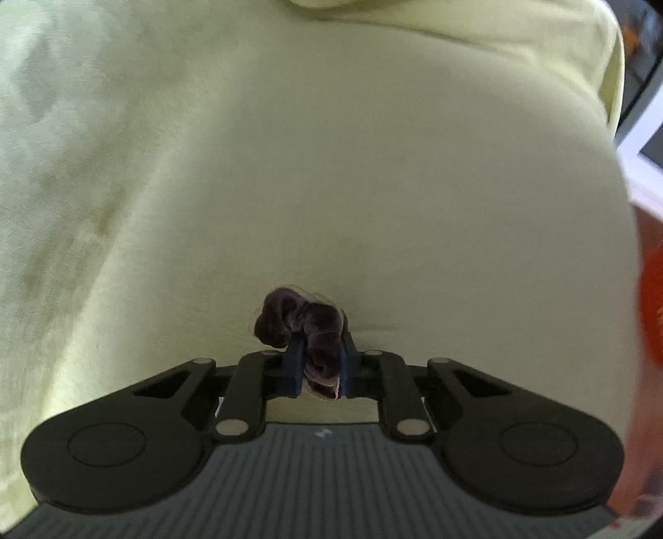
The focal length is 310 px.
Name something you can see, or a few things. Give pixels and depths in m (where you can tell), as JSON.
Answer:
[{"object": "dark purple scrunchie", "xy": [304, 321]}, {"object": "pale yellow sofa cover", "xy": [332, 166], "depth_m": 0.247}]

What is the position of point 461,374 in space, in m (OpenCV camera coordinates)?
(0.041, 0.030, 0.088)

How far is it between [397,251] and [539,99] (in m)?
0.313

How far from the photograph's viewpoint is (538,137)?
260mm

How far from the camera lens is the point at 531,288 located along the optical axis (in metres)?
0.205

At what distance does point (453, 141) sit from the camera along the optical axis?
0.831 ft

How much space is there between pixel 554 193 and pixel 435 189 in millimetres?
131

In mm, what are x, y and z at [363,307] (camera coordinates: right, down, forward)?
(22, 20, 207)

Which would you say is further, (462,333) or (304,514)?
(462,333)

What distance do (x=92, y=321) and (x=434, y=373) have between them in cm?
27.8

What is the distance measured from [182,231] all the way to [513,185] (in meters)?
0.292

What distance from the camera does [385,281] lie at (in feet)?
0.695

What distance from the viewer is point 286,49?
0.318 m

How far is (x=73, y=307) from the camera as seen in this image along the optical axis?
0.207 metres

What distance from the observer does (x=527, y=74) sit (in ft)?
0.990

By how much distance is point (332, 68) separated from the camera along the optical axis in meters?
0.299

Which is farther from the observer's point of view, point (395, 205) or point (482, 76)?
point (482, 76)
